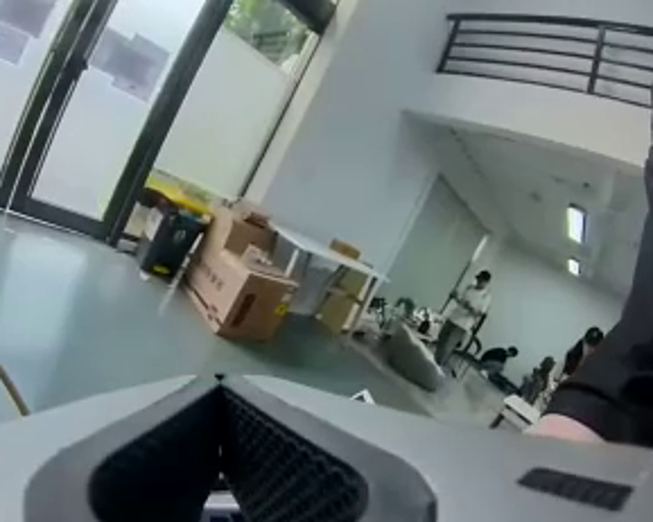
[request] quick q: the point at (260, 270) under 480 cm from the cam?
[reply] yes
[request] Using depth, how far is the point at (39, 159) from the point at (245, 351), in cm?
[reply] 183.7 cm
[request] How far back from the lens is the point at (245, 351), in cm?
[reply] 205.6 cm
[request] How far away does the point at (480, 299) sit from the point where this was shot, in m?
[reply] 6.683 m
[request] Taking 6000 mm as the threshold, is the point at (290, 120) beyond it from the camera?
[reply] no
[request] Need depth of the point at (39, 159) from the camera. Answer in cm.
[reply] 159.6 cm
